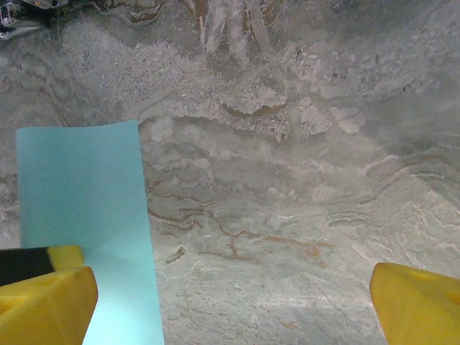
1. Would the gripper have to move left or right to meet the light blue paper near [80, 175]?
left
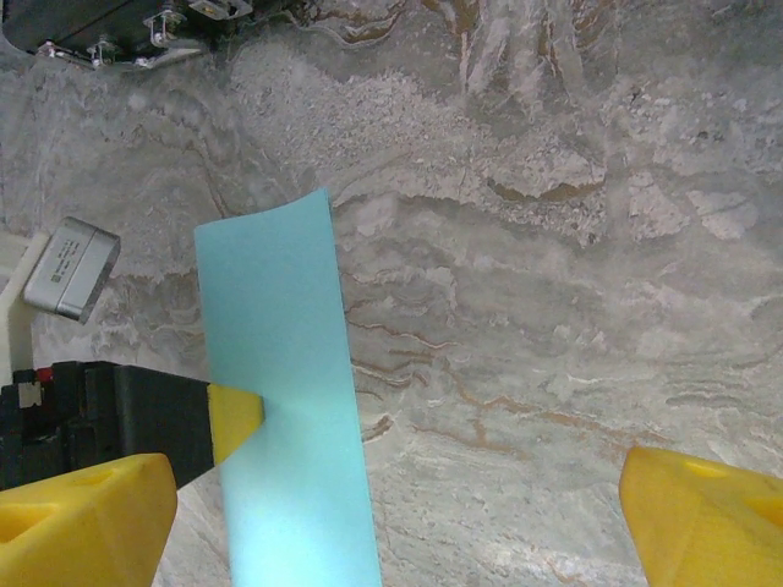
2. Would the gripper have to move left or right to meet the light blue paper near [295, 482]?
left
